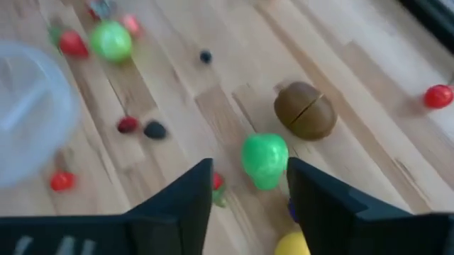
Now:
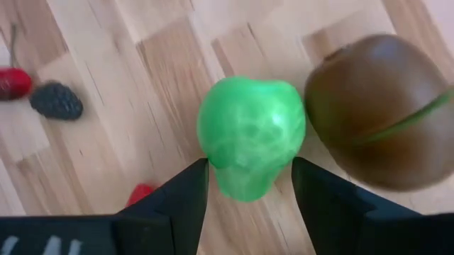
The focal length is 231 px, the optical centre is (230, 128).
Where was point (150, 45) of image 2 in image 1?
[201, 99]
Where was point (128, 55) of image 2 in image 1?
[189, 104]
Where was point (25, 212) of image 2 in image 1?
[128, 199]
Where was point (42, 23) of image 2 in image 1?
[143, 94]
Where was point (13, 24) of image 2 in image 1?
[126, 97]
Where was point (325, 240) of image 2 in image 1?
on the gripper
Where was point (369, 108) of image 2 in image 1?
[298, 104]
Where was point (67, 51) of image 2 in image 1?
[155, 106]
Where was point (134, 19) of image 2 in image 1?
[192, 87]
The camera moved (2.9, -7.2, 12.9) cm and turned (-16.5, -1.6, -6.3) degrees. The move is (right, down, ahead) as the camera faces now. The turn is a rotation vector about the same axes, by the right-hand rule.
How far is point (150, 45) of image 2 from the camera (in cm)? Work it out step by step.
Same point in image 1: (201, 99)
Lens distortion: small
Without the rotation = (201, 99) rotated by (16.5, 1.6, 6.3) degrees = (213, 24)
Disparity in x = 213 - 150 = 63 px
Pixels from centre = 213 - 230 = -17 px
Depth = (focal length * move right - pixels from centre * move ahead) / disparity = (231 * 2.9 - (-17) * 12.9) / 63 = (669.9 - (-219.3)) / 63 = 889.2 / 63 = 14.1 cm
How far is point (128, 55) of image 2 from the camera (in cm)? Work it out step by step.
Same point in image 1: (189, 104)
Lens distortion: small
Without the rotation = (189, 104) rotated by (16.5, 1.6, 6.3) degrees = (200, 29)
Disparity in x = 200 - 128 = 72 px
Pixels from centre = 200 - 230 = -30 px
Depth = (focal length * move right - pixels from centre * move ahead) / disparity = (231 * 2.9 - (-30) * 12.9) / 72 = (669.9 - (-387)) / 72 = 1056.9 / 72 = 14.7 cm
